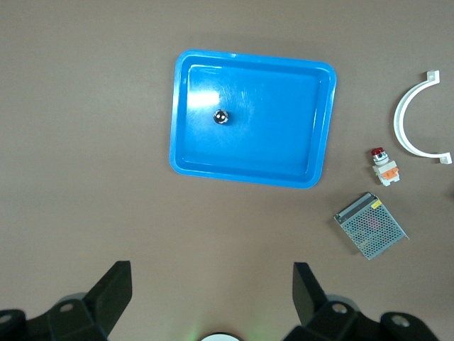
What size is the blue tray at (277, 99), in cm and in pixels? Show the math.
True size ≈ 33.2 cm
Edge pixels: (173, 109), (329, 127)
Size in pixels = √((329 − 173)² + (127 − 109)²) = 157 px
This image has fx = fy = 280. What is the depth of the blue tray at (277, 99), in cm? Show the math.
Depth = focal length × true size ÷ size in pixels = 280 × 33.2 ÷ 157 = 59.2 cm
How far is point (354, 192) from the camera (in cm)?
62.6
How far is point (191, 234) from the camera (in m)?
0.667
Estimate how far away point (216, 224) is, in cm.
65.9
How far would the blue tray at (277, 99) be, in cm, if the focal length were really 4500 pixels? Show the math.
Depth = focal length × true size ÷ size in pixels = 4500 × 33.2 ÷ 157 = 951.6 cm
